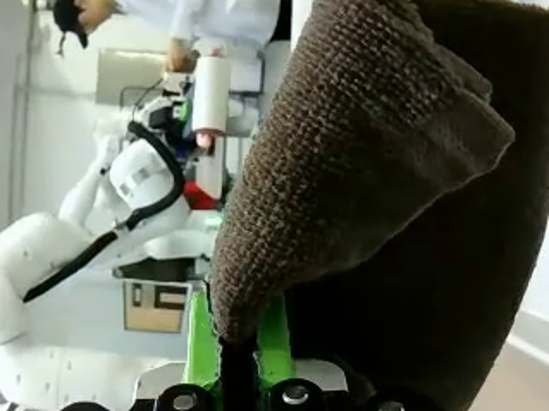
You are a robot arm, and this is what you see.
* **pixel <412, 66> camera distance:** 123mm
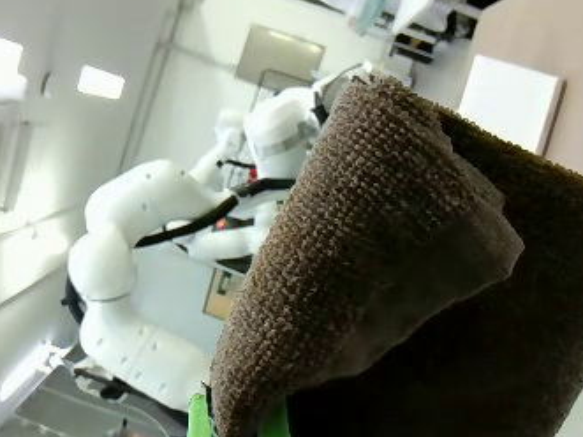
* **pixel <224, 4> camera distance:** 5935mm
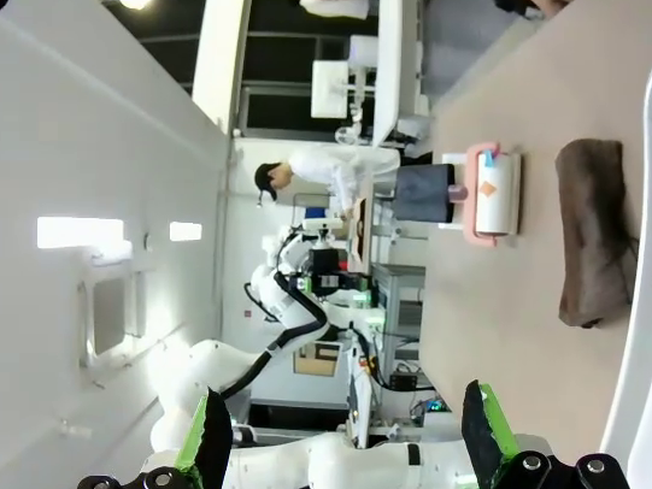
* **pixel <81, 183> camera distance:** 2470mm
